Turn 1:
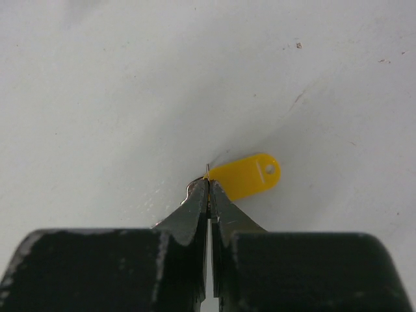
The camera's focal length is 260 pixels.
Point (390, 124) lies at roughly 16.6 centimetres from the camera.
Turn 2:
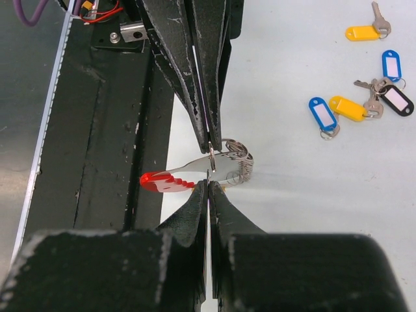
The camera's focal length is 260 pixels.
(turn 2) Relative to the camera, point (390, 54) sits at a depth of 34.1 centimetres.
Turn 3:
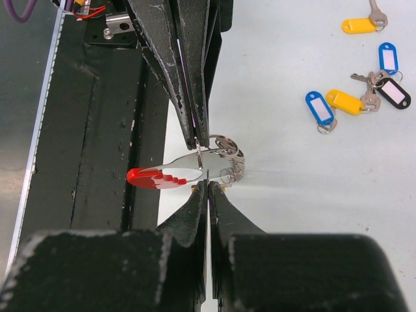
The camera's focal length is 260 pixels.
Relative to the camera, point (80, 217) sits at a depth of 30.2 centimetres.
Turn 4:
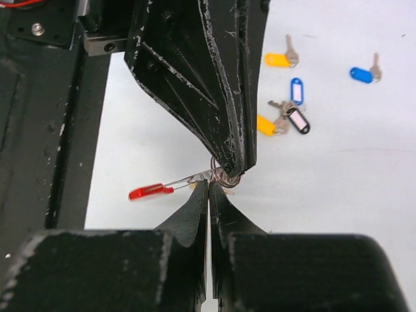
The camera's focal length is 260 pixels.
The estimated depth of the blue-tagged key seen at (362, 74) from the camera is 45.0 centimetres.
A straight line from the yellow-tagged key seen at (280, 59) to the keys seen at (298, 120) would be 10.5 centimetres long.
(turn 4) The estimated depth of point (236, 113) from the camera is 12.2 centimetres.
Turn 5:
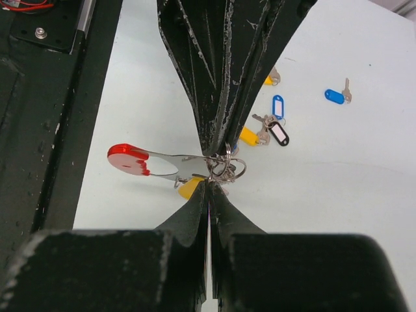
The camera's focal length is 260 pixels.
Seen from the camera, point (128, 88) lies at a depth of 37.3 centimetres.
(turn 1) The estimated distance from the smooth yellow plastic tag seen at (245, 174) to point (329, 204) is 5.7 centimetres.
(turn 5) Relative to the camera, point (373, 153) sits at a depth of 51.3 centimetres.
